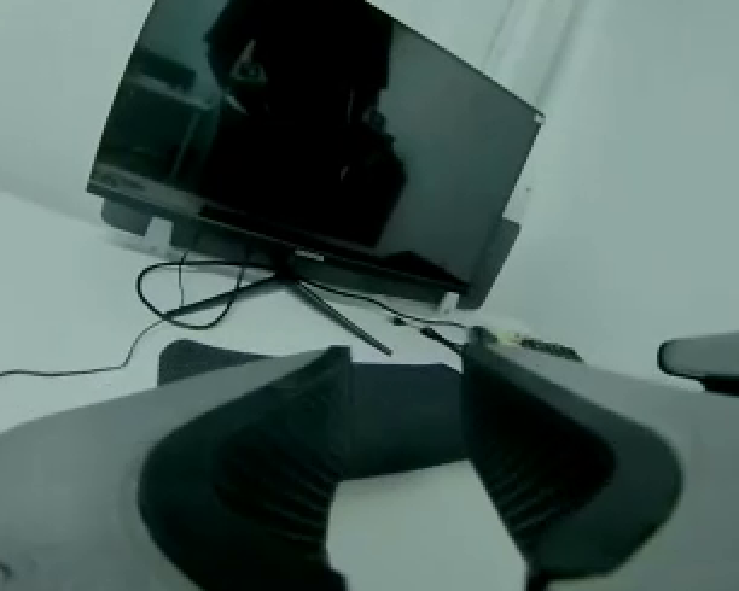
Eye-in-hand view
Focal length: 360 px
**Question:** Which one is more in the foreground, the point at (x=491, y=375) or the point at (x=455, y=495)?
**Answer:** point at (x=491, y=375)

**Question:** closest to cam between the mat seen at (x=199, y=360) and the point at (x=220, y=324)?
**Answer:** mat seen at (x=199, y=360)

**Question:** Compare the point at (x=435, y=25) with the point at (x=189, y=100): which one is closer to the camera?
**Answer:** point at (x=189, y=100)

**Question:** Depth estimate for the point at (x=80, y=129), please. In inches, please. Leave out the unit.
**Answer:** 19.8

